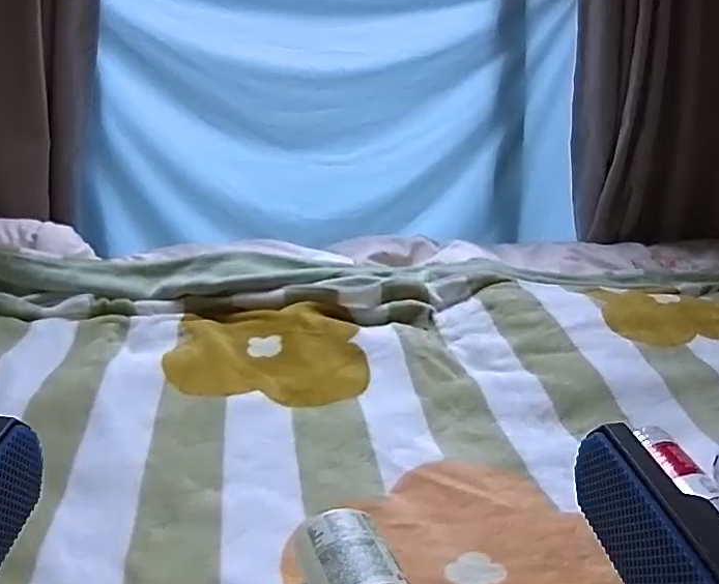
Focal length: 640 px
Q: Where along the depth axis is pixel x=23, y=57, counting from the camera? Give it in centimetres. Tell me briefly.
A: Roughly 94.4 cm.
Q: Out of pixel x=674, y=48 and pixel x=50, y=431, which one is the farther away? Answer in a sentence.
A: Pixel x=674, y=48 is the more distant one.
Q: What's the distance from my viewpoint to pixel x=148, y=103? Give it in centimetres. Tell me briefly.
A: Somewhere near 121.8 cm.
